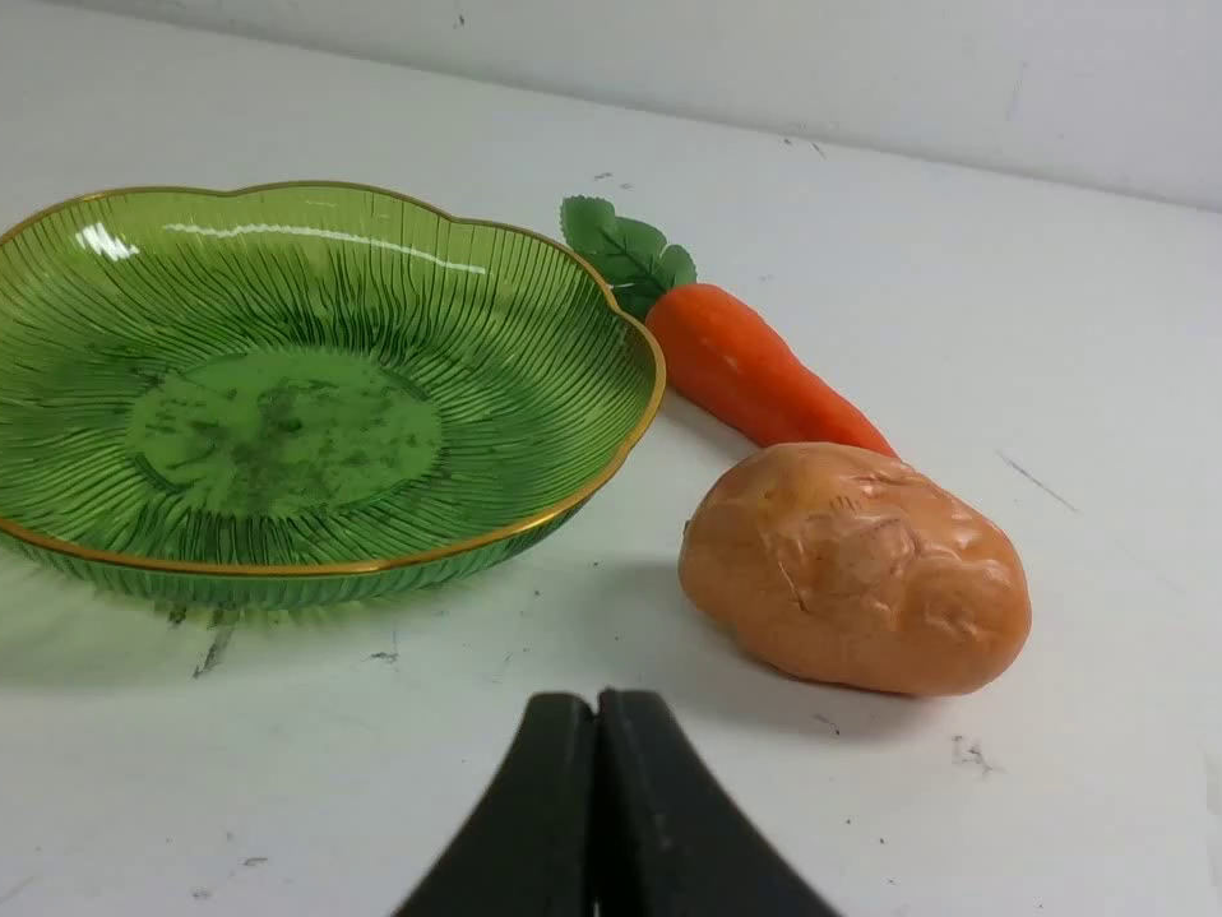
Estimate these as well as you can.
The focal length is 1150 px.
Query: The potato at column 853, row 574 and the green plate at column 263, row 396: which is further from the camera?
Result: the green plate
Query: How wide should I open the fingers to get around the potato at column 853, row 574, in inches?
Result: 2.5 inches
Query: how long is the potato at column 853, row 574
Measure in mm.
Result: 92 millimetres
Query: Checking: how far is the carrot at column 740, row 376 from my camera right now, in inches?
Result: 16.9 inches
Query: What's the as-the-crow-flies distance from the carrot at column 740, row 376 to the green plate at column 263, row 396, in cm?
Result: 17.5 centimetres
